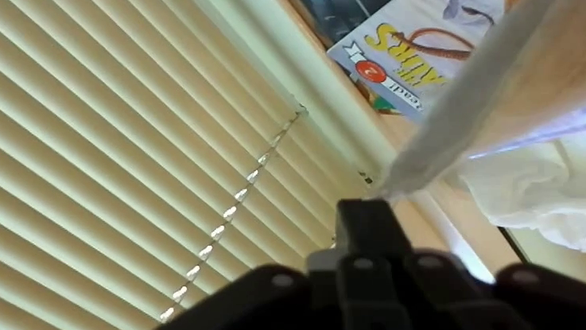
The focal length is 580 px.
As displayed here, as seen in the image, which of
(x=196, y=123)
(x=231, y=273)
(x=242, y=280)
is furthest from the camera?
(x=231, y=273)

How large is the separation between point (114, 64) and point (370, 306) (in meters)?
0.335

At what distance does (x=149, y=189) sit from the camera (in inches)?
16.89

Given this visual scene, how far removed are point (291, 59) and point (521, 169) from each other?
23.4 centimetres

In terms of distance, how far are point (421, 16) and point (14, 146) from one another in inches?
10.39

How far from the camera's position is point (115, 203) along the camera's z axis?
0.412m

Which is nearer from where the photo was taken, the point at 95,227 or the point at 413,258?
the point at 413,258

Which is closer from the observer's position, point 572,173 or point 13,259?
point 13,259

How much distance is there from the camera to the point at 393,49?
39.5 centimetres

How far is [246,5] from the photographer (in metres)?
0.428

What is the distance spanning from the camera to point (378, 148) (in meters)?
0.526

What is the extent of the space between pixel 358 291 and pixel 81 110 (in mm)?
316

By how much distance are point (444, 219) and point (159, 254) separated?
297 mm

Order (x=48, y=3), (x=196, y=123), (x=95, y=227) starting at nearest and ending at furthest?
(x=48, y=3) < (x=95, y=227) < (x=196, y=123)

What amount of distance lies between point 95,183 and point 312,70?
189mm

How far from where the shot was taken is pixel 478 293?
4.68 inches

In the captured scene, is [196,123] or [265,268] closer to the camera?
[265,268]

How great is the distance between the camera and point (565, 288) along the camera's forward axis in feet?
0.395

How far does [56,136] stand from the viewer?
0.376 m

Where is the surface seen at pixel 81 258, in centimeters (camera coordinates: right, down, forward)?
(-14.8, 6.5, 40.0)

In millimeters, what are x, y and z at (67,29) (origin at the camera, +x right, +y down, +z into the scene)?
(-146, -88, 371)

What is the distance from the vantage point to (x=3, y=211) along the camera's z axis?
361mm

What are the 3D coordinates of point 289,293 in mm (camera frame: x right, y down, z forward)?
(-1, 26, 116)
